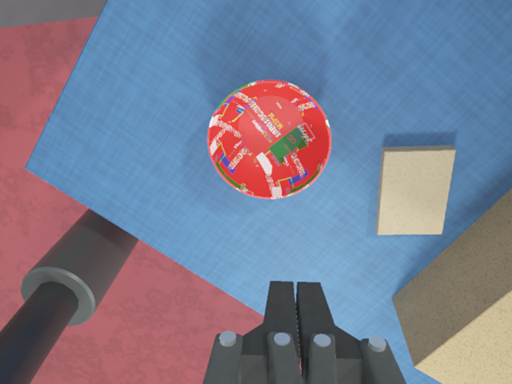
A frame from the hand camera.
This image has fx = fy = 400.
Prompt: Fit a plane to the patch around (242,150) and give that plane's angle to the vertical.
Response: 44 degrees

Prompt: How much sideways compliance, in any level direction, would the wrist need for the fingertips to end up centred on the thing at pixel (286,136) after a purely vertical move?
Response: 0.025 meters

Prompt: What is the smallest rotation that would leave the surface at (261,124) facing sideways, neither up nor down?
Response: 90 degrees

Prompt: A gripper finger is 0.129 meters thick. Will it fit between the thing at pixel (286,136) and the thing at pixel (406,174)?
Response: nope

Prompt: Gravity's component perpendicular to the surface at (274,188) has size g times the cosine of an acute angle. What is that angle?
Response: 76 degrees

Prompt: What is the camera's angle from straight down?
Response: 27 degrees

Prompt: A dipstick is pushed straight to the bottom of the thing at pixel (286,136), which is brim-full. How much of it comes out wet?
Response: 0.043 meters

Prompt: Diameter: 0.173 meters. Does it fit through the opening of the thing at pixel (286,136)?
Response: nope

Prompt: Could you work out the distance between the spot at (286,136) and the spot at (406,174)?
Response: 0.118 meters

